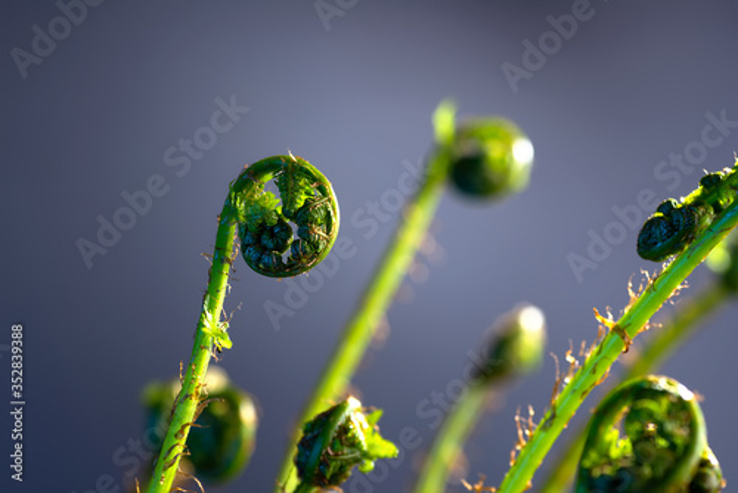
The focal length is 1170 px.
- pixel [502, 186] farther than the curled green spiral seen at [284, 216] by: 61 millimetres
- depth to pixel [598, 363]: 226 millimetres
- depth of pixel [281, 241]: 233 millimetres
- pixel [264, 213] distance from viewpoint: 235 millimetres
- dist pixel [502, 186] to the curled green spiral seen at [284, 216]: 80 millimetres
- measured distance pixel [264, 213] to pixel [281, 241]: 7 millimetres
